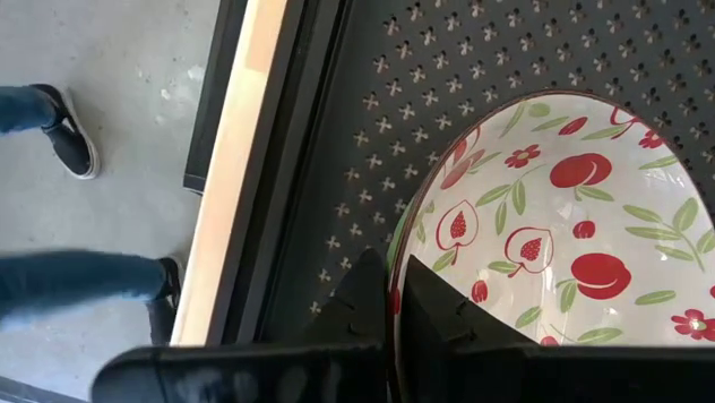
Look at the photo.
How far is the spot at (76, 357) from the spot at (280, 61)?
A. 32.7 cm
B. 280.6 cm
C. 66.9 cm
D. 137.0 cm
D. 137.0 cm
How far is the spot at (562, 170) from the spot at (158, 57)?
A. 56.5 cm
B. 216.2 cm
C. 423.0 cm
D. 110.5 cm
D. 110.5 cm
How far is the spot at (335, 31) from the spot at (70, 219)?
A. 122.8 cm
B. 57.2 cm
A. 122.8 cm
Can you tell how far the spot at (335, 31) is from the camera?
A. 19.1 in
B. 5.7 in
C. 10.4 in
B. 5.7 in
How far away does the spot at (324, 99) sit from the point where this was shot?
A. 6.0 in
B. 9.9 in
A. 6.0 in
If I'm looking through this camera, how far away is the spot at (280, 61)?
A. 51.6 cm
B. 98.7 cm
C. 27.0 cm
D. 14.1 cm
D. 14.1 cm
